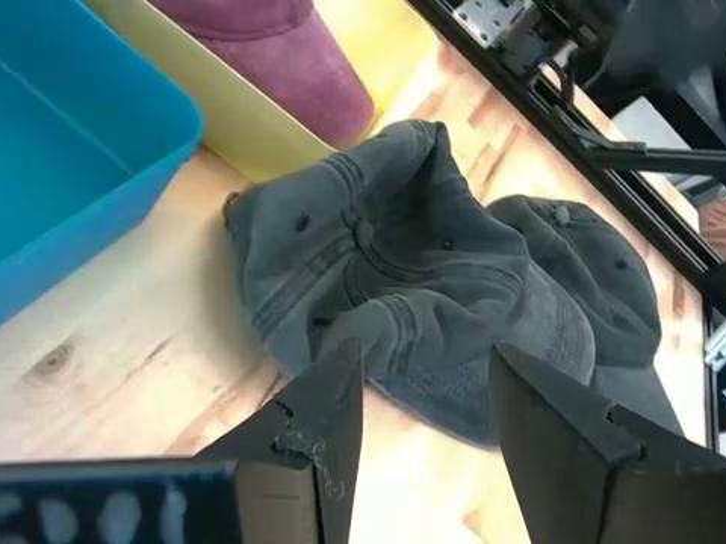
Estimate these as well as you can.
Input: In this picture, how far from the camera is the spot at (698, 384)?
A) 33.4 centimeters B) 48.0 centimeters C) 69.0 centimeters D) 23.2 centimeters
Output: B) 48.0 centimeters
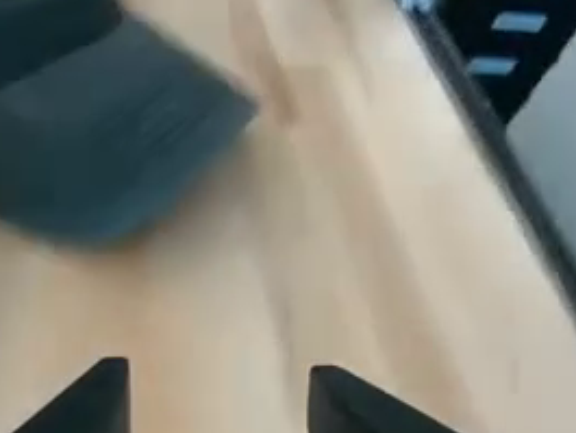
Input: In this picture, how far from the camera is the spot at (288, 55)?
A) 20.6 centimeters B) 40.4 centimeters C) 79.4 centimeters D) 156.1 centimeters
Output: B) 40.4 centimeters
